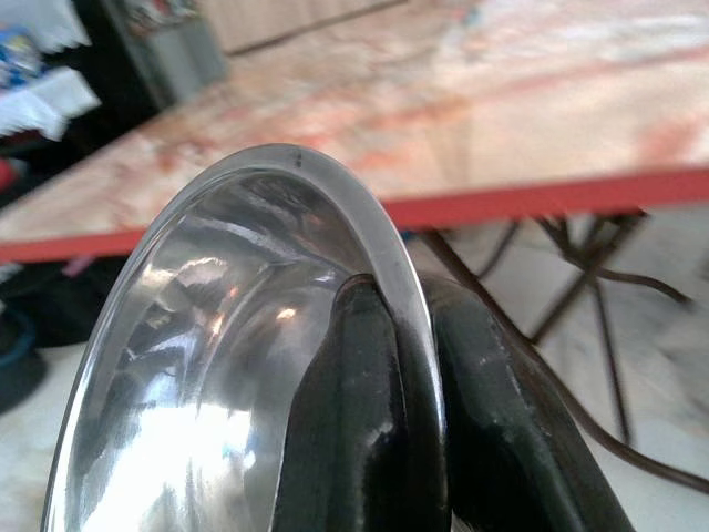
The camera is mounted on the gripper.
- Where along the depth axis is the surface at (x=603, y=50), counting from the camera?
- It's roughly 31.0 cm from the lens.
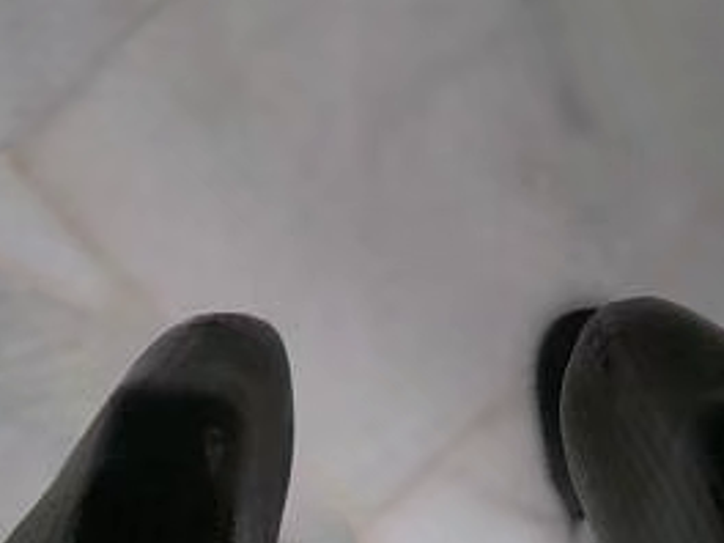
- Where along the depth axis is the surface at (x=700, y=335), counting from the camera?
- It's roughly 9.0 cm from the lens.
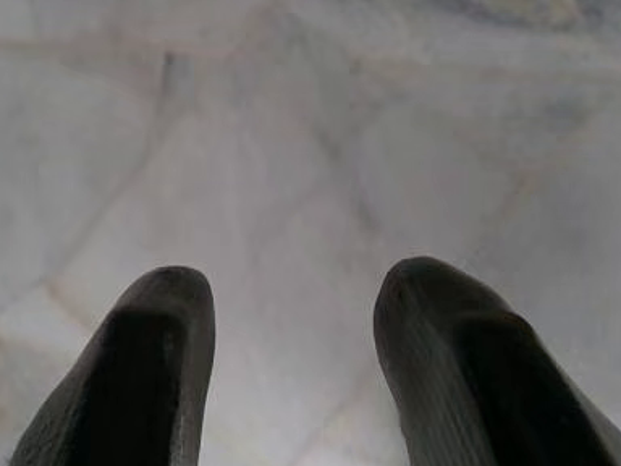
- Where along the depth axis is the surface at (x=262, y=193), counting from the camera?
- It's roughly 67.2 cm from the lens.
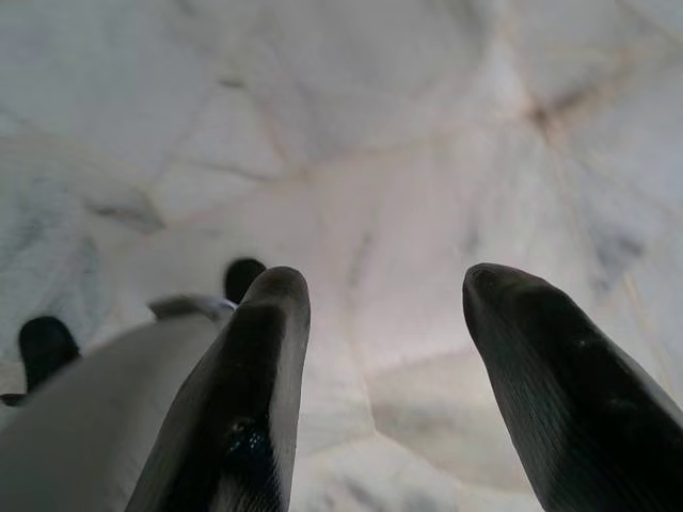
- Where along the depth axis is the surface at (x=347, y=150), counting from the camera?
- It's roughly 64.6 cm from the lens.
